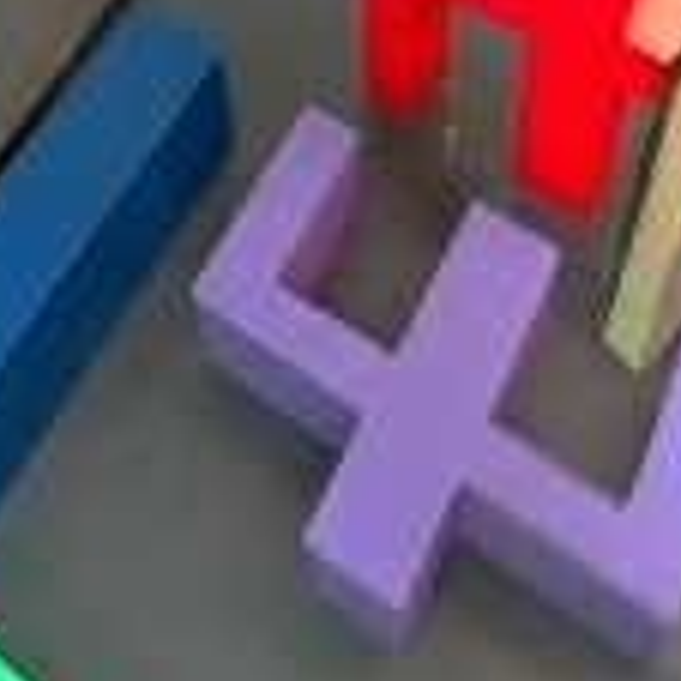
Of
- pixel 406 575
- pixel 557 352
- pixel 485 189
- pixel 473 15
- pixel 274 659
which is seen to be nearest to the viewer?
pixel 406 575

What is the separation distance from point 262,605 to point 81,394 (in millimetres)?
83

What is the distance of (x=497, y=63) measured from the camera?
1.192ft

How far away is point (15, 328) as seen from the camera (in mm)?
278

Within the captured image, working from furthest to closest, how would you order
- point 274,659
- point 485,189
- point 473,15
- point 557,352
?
point 473,15, point 485,189, point 557,352, point 274,659

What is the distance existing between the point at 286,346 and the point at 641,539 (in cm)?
10.8

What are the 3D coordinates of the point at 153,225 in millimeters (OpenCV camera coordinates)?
(-63, -29, 321)

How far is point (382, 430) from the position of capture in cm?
26.8

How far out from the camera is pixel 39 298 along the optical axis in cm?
28.2

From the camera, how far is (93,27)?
14.78 inches

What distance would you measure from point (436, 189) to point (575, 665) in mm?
135

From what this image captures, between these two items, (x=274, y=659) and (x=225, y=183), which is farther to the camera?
(x=225, y=183)

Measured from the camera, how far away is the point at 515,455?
0.263m

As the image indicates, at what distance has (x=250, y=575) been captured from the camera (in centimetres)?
28.4

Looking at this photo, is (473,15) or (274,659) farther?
(473,15)

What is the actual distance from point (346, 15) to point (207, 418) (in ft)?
0.473

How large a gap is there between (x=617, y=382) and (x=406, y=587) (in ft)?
0.326

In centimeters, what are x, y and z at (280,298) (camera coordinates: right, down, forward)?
(-1.8, -1.0, 28.7)

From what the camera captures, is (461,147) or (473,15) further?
(473,15)

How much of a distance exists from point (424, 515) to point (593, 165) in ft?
0.384

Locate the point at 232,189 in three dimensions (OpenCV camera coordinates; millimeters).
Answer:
(-39, -41, 343)

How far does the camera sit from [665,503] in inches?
10.04

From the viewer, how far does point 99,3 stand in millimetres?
374
